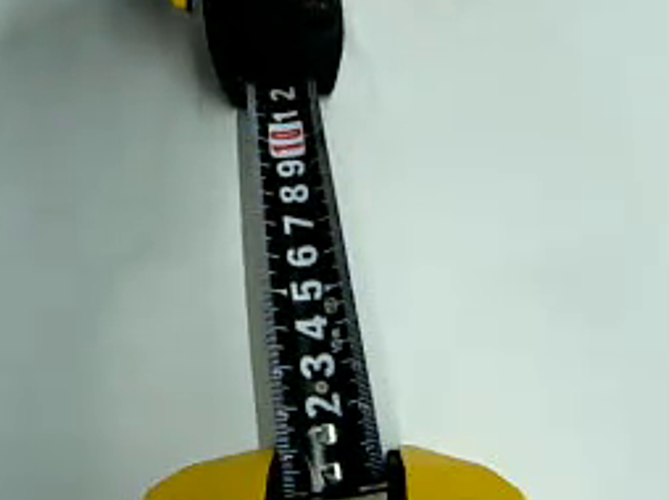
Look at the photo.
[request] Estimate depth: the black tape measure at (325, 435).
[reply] Around 11.8 cm.
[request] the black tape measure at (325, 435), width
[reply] Around 2.3 cm.
